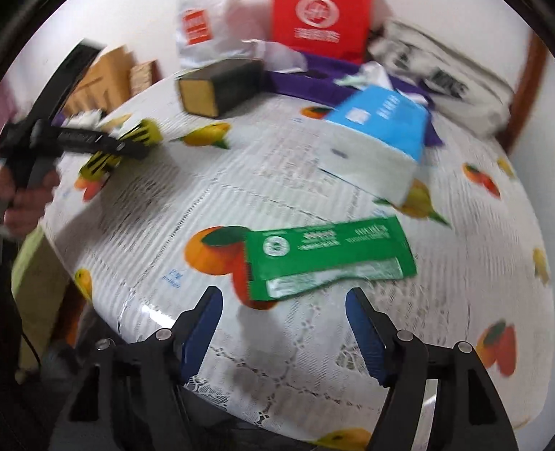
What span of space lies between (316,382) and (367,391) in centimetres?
3.3

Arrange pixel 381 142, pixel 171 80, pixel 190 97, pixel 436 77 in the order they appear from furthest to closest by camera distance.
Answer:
pixel 171 80 → pixel 436 77 → pixel 190 97 → pixel 381 142

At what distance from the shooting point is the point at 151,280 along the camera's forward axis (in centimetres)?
14.3

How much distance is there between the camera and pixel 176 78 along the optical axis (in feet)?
1.403

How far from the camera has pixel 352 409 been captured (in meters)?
0.093

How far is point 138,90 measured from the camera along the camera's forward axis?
2.280 feet

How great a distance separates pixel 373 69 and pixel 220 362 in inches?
15.88

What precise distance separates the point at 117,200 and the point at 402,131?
11.24 inches

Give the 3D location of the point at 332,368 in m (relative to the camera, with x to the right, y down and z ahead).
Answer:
(0.033, 0.085, 0.110)

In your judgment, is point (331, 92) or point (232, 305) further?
point (331, 92)

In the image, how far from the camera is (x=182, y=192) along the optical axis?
0.193 m

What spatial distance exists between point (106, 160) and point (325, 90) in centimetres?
30.3

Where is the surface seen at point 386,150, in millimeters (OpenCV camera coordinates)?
(86, -60, 154)

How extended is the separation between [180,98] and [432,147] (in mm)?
378

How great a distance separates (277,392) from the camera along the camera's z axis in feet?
0.337

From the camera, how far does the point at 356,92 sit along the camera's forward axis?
0.263 metres

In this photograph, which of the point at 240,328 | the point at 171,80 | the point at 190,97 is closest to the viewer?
the point at 240,328

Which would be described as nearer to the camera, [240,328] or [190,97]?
[240,328]

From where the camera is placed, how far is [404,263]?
14.6 cm

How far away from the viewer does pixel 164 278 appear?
0.475ft

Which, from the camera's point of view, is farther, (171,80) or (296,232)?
(171,80)

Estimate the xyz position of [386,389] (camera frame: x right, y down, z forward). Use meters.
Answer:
(0.068, 0.102, 0.098)
